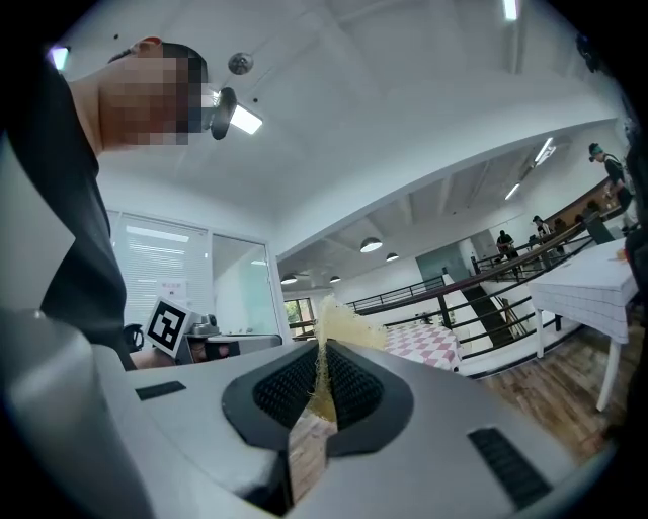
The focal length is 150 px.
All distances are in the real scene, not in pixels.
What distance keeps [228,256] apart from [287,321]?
1.247 m

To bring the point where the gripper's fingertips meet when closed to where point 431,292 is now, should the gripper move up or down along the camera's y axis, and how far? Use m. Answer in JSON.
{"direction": "down", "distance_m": 0.247}

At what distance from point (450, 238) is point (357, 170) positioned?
5484 millimetres

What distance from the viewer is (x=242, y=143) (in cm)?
166.3

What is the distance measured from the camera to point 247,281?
2.048m

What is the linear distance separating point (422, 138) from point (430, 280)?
5.699 m

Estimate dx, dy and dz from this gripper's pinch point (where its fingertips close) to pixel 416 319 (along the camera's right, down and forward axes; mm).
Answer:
(959, 536, 1268)

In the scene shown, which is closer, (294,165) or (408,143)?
(408,143)

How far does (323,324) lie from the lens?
118mm

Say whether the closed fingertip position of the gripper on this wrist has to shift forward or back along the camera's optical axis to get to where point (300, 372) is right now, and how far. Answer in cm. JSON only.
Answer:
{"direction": "back", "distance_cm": 2.4}

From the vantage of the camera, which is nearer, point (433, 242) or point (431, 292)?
point (431, 292)

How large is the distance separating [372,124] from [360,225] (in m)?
3.095

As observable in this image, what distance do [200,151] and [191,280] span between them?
5.745 ft

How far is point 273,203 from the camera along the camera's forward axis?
277.7cm

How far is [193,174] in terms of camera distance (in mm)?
1602

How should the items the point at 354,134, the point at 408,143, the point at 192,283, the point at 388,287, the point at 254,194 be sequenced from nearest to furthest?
1. the point at 192,283
2. the point at 408,143
3. the point at 354,134
4. the point at 254,194
5. the point at 388,287

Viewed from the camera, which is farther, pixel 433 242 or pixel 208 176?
pixel 433 242

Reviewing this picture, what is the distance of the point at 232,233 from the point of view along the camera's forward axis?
1.877 meters

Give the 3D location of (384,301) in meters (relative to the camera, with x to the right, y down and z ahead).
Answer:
(2.652, 1.723, 6.357)

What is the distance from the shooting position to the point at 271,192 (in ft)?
8.760

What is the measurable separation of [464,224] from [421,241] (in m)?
1.918

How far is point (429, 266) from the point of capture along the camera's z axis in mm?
5589

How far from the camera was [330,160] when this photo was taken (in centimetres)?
215.2

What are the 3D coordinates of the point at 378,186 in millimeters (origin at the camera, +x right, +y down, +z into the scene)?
(657, -933, 1681)

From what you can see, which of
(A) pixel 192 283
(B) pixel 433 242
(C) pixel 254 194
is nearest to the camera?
(A) pixel 192 283

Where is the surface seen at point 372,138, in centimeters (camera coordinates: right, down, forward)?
(70.1, -181.9, 181.0)

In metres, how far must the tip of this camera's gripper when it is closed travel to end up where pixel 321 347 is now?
0.012
